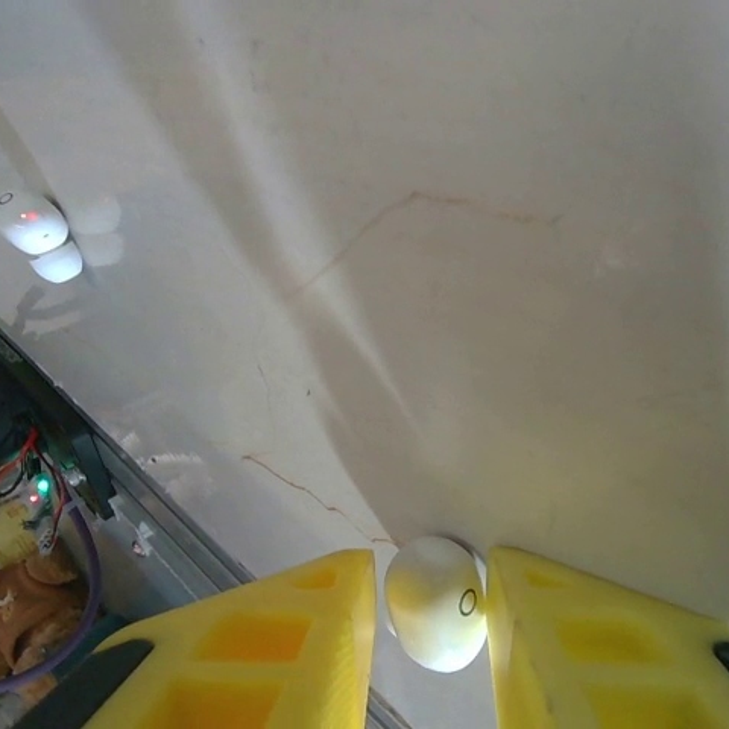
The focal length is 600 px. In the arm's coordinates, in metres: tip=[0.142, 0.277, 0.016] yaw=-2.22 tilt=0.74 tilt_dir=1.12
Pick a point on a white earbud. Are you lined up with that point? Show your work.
White earbud: at (435, 608)
Where the gripper would land if it went straight down: (432, 578)
Offset right in the picture ≈ 0.003 m
Offset up in the picture ≈ 0.000 m
Picture right, in the arm's axes = (cos(yaw), sin(yaw)) = (cos(-2.22), sin(-2.22)) = (-0.605, -0.797)
Picture up, in the arm's axes = (-sin(yaw), cos(yaw)) = (0.797, -0.605)
Move = offset right × picture right + offset up × picture up = 0.003 × (-0.605, -0.797) + 0.000 × (0.797, -0.605) = (-0.002, -0.002) m
New position = tip + move = (0.142, 0.277) + (-0.002, -0.002) = (0.140, 0.275) m
Distance to move = √((-0.002)² + (-0.002)²) = 0.003 m
Lined up (within 0.02 m)? 0.003 < 0.02, so yes
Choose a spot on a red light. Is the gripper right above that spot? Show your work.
Red light: at (29, 222)
Where the gripper would land if it went straight down: (432, 578)
Offset right in the picture ≈ -0.139 m
Offset up in the picture ≈ 0.024 m
Picture right, in the arm's axes = (cos(yaw), sin(yaw)) = (cos(-2.22), sin(-2.22)) = (-0.605, -0.797)
Picture up, in the arm's axes = (-sin(yaw), cos(yaw)) = (0.797, -0.605)
Move = offset right × picture right + offset up × picture up = -0.139 × (-0.605, -0.797) + 0.024 × (0.797, -0.605) = (0.103, 0.096) m
New position = tip + move = (0.142, 0.277) + (0.103, 0.096) = (0.245, 0.373) m
Distance to move = √(0.103² + 0.096²) = 0.141 m
Lined up (within 0.02 m)? 0.141 ≥ 0.02, so no
